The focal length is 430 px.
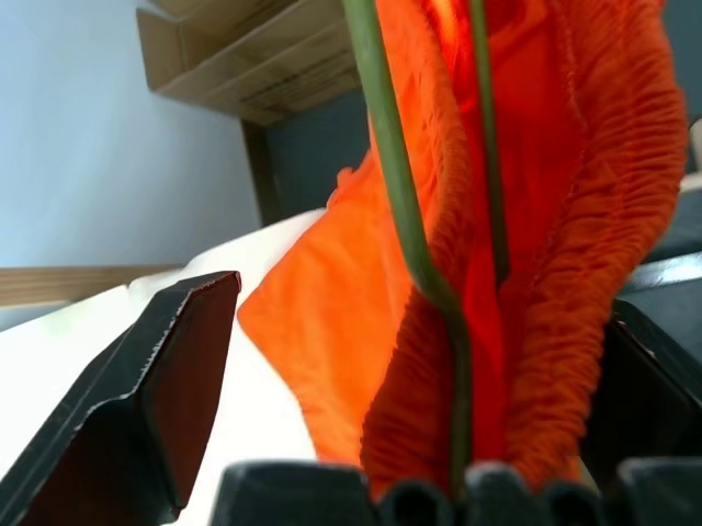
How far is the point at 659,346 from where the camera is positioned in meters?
0.066

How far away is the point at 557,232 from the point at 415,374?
0.036m

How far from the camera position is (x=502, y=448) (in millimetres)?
67

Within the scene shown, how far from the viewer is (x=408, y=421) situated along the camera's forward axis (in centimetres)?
6.8

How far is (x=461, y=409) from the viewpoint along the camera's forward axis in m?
0.069

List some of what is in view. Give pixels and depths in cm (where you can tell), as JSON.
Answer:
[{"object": "gathered waistband", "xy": [570, 252], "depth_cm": 7.4}, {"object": "thin olive wire hanger", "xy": [397, 186]}]

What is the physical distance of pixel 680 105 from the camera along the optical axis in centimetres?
7.7

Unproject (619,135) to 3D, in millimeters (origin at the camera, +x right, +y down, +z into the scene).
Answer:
(50, -23, 79)

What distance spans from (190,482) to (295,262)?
274 millimetres

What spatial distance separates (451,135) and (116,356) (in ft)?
0.243

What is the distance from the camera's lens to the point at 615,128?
80 mm

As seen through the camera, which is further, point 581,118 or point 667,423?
point 581,118

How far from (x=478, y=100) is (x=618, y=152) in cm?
4.1

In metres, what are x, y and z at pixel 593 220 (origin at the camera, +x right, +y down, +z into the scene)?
(0.043, -0.007, 0.074)

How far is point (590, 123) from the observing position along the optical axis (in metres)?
0.085

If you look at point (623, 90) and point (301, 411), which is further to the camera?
point (301, 411)

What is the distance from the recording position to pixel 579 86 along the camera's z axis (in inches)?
3.57
